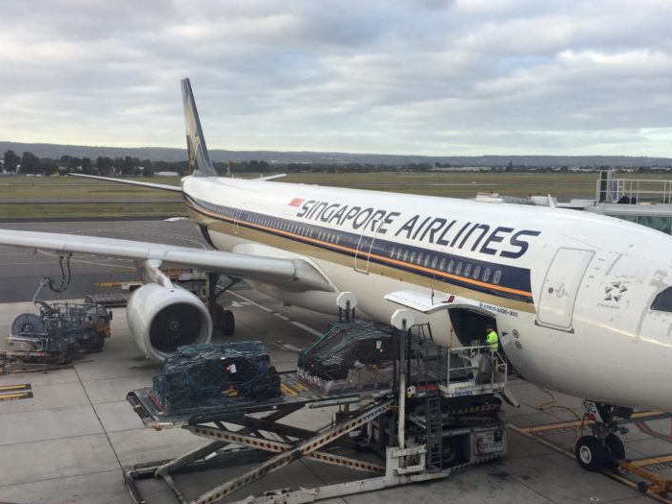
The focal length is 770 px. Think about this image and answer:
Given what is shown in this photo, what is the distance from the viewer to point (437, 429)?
13188 millimetres

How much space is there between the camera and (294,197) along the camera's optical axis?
24859 millimetres

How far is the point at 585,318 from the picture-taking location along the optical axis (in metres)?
12.0

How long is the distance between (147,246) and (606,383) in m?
15.1

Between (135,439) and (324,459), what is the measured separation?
4.48m

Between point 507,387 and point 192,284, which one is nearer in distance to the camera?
point 507,387

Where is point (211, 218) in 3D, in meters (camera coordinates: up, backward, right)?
(1.32, -30.43, -4.88)

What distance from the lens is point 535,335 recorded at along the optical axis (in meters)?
12.7

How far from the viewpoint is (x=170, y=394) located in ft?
38.5

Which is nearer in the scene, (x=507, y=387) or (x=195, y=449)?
(x=195, y=449)

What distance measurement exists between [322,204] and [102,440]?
9672mm

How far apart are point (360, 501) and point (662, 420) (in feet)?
26.4

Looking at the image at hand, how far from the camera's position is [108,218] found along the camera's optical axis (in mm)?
69044

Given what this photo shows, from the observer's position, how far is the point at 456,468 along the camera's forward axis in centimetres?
1359

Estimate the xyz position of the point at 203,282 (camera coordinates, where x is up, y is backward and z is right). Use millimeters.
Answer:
(-1010, -25421, -4361)

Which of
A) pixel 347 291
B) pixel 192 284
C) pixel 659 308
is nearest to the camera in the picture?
pixel 659 308

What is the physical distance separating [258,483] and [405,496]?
2554 millimetres

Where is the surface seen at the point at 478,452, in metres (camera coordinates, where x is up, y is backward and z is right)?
(-3.61, -13.81, 2.56)

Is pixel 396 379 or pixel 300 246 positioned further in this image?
pixel 300 246

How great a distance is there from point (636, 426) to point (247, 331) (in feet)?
43.3

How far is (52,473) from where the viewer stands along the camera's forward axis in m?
13.5

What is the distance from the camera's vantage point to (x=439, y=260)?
15.2m

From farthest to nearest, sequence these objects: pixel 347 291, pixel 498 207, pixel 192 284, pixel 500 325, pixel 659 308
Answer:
pixel 192 284, pixel 347 291, pixel 498 207, pixel 500 325, pixel 659 308
